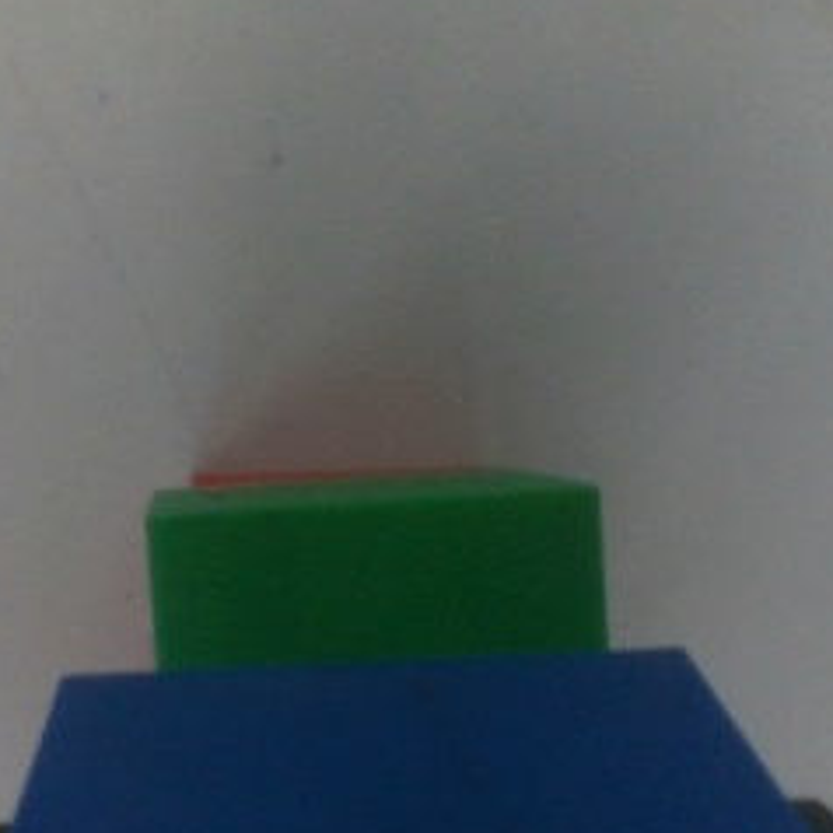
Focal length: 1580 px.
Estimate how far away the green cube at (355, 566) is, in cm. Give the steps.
Physical size ~ 4.8 cm
Edge pixels: (152, 575), (603, 557)
Size in pixels = sqrt((603 - 152)**2 + (575 - 557)**2) = 451 px
Depth = focal length * physical size / size in pixels = 1580 * 4.8 / 451 = 16.8 cm
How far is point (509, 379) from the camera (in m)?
0.26
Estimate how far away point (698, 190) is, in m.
0.26
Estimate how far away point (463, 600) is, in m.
0.17
